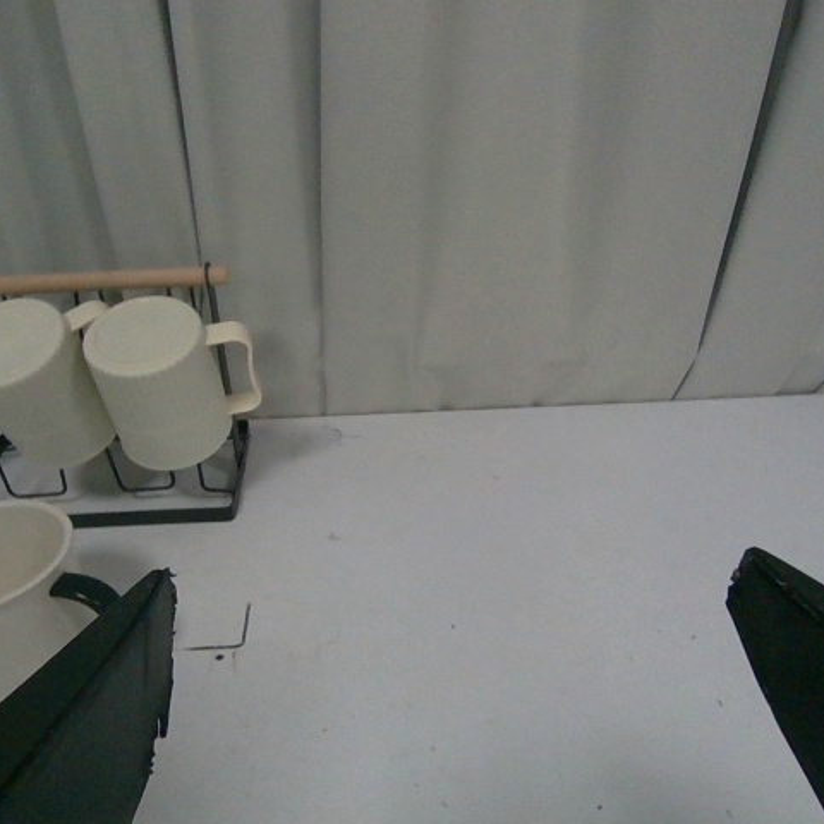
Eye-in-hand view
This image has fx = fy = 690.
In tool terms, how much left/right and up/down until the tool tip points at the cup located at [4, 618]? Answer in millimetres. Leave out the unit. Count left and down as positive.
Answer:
[186, 179]
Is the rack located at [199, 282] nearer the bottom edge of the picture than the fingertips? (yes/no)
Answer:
No.
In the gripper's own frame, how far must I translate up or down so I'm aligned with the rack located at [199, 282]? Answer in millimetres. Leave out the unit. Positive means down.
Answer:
87
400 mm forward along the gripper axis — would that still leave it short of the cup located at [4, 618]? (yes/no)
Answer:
No.
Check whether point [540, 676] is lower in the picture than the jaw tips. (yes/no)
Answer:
Yes.
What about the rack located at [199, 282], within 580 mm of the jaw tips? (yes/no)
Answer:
Yes.
